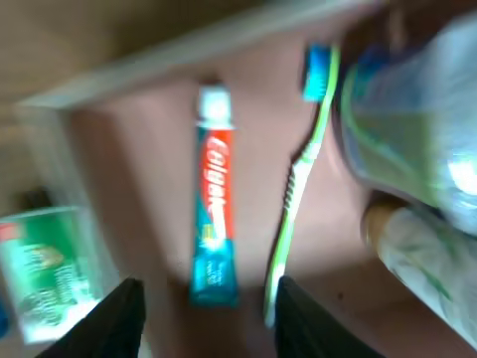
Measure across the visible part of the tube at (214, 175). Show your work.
Physical size ≈ 14.4 cm
Endpoints: (214, 86), (214, 305)
Size in pixels = 305 − 86 = 219 px
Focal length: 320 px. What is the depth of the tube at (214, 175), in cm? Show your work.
Distance from the camera = focal length × physical size / size in pixels = 320 × 14.4 / 219 = 21.0 cm
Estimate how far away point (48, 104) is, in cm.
21.1
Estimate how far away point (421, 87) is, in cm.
11.3
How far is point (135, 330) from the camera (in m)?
0.087
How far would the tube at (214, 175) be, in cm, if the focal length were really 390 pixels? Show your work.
Distance from the camera = focal length × physical size / size in pixels = 390 × 14.4 / 219 = 25.6 cm
